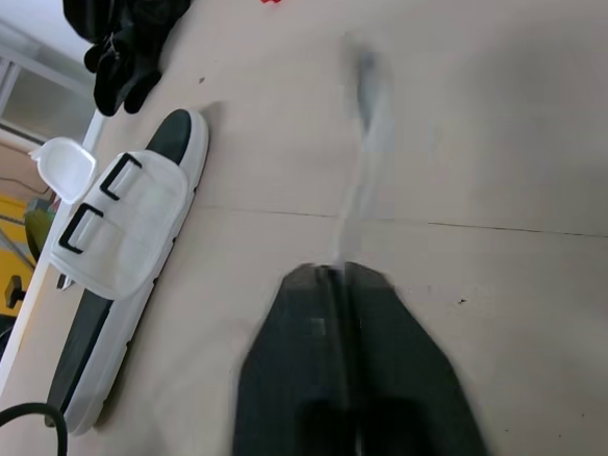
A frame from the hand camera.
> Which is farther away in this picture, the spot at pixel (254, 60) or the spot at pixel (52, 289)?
the spot at pixel (52, 289)
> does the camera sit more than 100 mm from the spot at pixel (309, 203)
yes
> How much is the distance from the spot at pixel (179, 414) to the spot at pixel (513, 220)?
206 mm
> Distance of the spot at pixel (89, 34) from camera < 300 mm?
no
